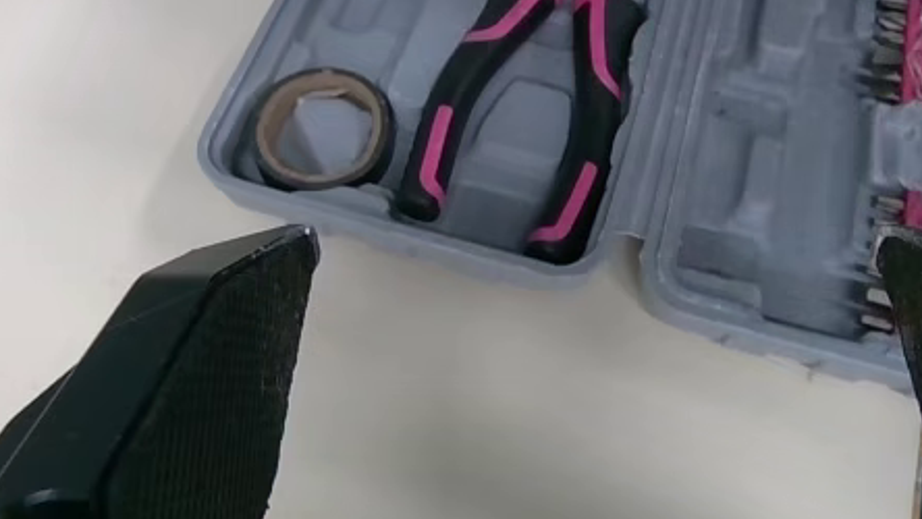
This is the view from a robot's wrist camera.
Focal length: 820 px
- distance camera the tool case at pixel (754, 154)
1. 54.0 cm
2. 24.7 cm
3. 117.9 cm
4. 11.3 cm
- 2
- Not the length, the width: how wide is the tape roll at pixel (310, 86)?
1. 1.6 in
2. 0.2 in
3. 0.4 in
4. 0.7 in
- 1
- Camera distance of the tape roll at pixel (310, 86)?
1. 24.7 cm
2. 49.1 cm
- 1
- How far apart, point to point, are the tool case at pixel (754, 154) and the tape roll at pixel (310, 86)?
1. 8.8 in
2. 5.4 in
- 2
